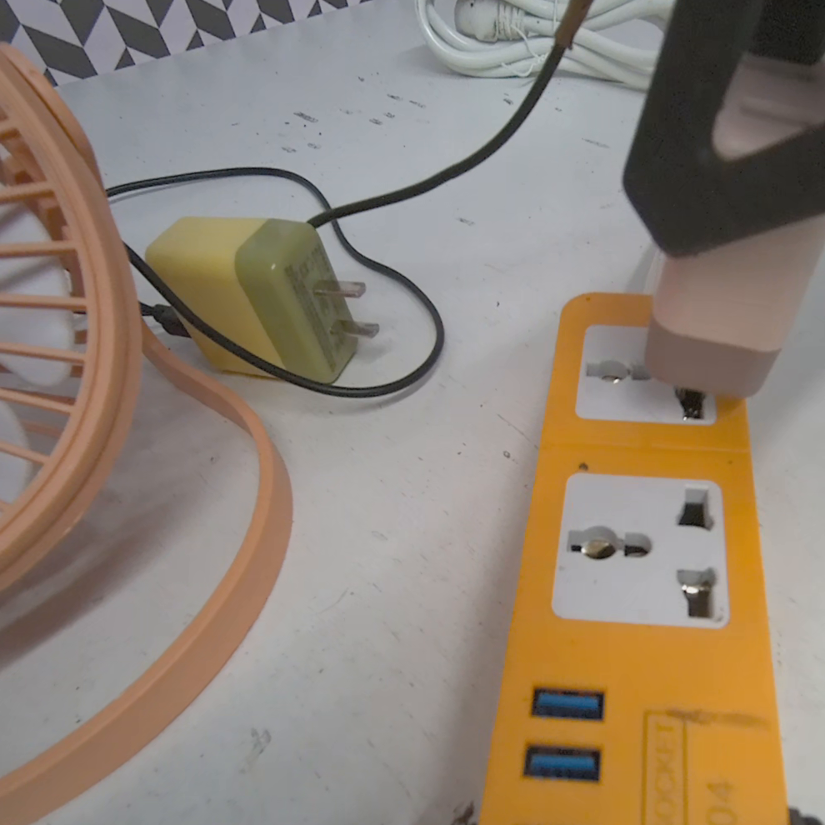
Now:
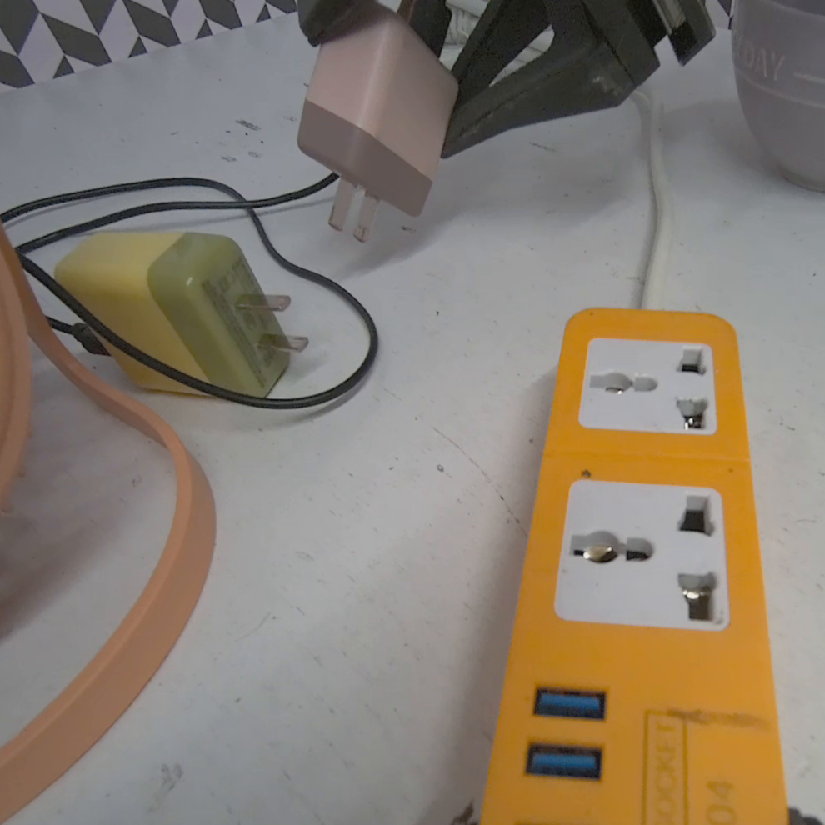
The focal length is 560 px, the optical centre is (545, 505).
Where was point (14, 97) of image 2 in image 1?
[80, 88]
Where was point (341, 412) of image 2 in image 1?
[410, 400]
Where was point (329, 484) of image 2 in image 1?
[400, 467]
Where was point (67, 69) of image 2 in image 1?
[129, 61]
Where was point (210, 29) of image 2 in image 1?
[264, 23]
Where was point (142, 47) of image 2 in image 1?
[200, 40]
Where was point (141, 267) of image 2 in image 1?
[228, 250]
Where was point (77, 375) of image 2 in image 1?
[158, 355]
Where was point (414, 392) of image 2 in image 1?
[478, 381]
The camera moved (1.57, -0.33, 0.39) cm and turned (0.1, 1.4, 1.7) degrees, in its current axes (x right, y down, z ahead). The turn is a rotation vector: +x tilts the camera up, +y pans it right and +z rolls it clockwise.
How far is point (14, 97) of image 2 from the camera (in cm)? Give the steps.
Match in image 1: (80, 88)
Lens distortion: small, but non-square pixels can throw off triangulation
Depth ≈ 38.1 cm
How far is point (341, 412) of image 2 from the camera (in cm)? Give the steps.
Match in image 1: (410, 400)
Lens distortion: small
With the camera's turn undone = (410, 400) rotated by (-0.1, -1.4, -1.7) degrees = (392, 405)
Shift in x = 392 - 341 = 51 px
Pixels from centre = 392 - 545 = -153 px
Depth = (focal length × move right - pixels from centre × move ahead) / shift = (560 × 1.57 - (-153) × 0.39) / 51 = (879.2 - (-59.67)) / 51 = 938.87 / 51 = 18.4 cm
